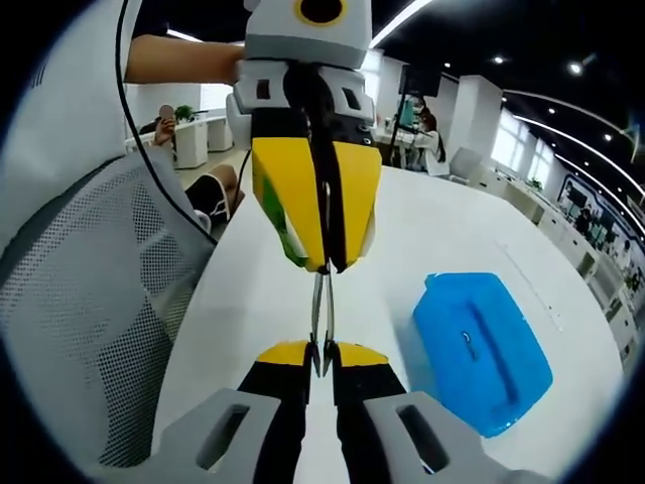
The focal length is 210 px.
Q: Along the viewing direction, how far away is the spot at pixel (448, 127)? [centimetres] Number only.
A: 343.4
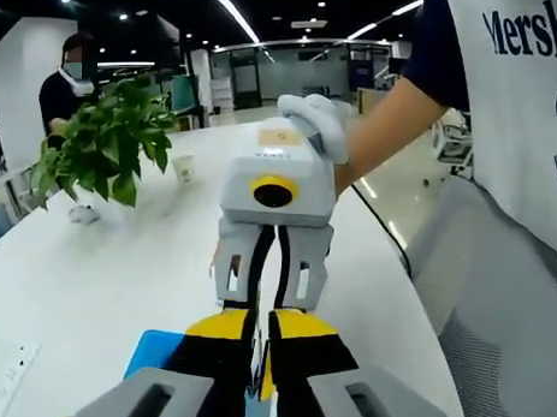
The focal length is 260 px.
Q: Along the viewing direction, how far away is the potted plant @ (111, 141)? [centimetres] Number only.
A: 40.3
